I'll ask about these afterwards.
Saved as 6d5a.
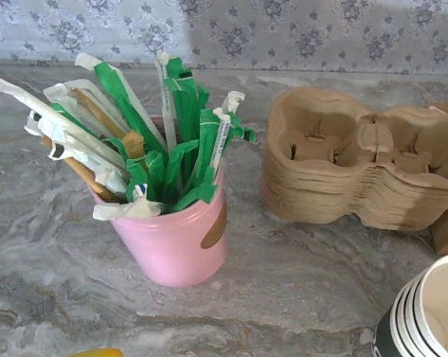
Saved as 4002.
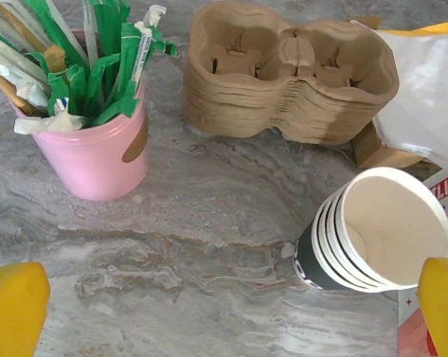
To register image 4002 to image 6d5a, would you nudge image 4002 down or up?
Down

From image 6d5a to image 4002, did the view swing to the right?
Yes

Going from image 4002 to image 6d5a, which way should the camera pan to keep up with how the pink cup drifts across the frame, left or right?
Right

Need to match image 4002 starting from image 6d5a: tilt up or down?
Down

